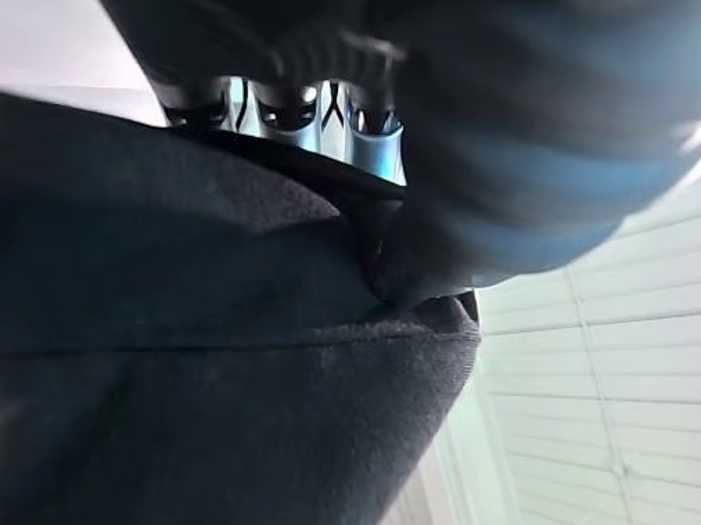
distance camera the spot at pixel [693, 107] 6.5 cm.
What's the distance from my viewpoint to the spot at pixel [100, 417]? 8.2 cm.
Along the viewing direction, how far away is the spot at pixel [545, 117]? 6.8 cm.
